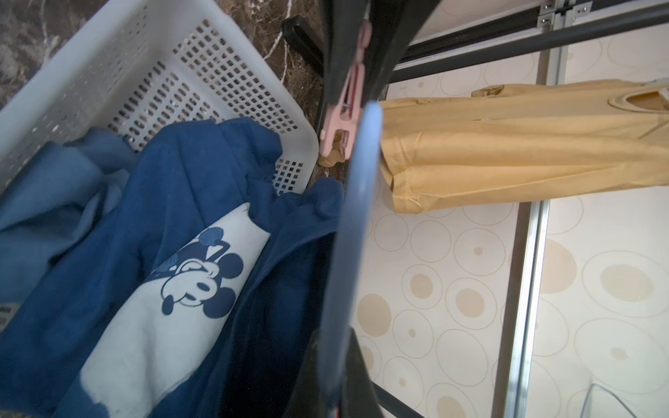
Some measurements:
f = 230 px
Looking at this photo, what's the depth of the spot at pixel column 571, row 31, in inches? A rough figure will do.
13 in
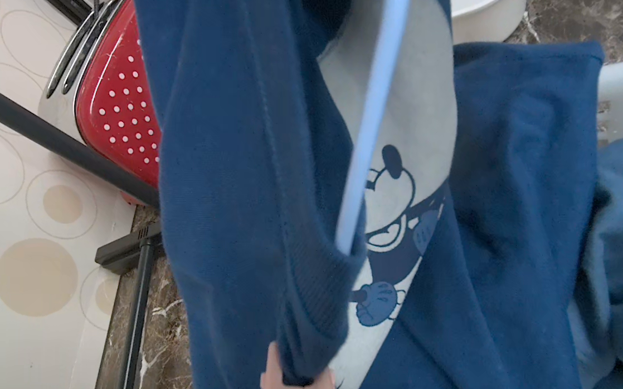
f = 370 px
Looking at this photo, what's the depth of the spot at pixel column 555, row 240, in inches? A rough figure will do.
7 in
